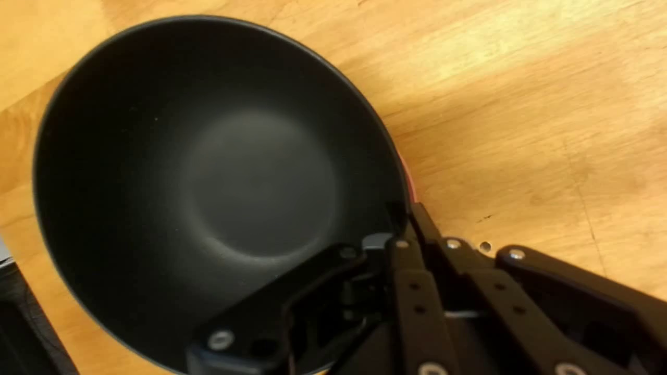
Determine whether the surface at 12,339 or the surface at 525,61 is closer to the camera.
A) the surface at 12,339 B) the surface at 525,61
B) the surface at 525,61
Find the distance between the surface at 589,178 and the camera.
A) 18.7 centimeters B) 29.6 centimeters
B) 29.6 centimeters
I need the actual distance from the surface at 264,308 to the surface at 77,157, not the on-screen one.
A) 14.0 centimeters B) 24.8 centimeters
A) 14.0 centimeters
